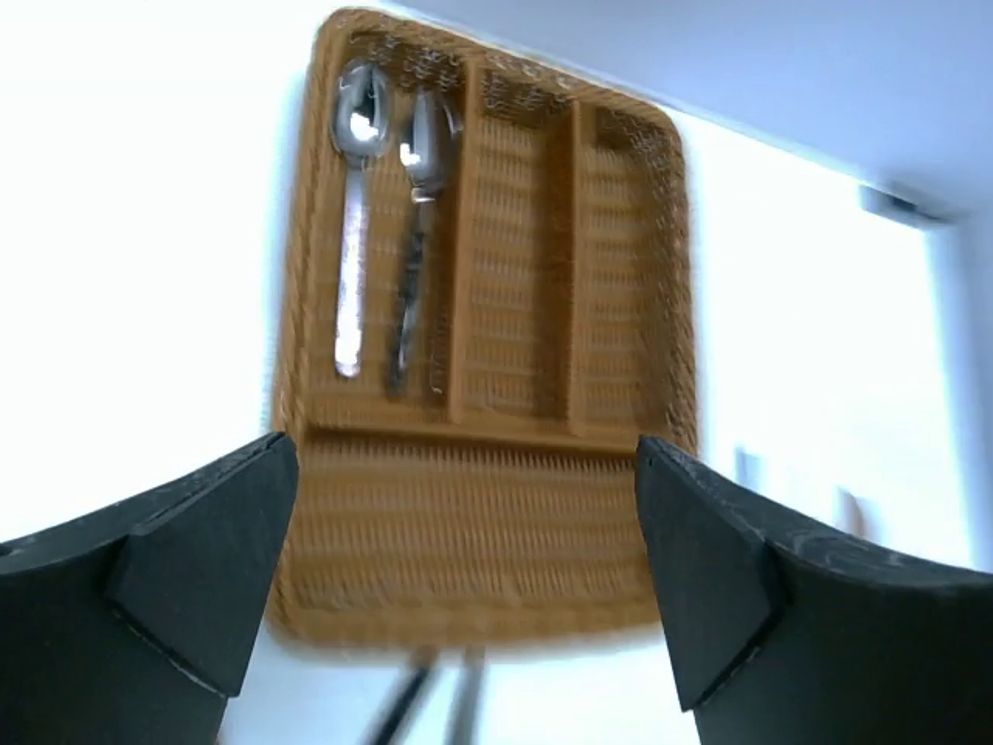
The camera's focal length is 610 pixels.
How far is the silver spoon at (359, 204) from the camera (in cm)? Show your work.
True size ≈ 20.5 cm
Opposite edges: (359, 61), (359, 371)
Size in the image = 371 - 61 = 310 px
Depth = focal length × true size / size in the image = 610 × 20.5 / 310 = 40.3 cm
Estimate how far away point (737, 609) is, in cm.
8.7
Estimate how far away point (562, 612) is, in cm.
39.8
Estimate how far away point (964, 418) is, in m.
0.643
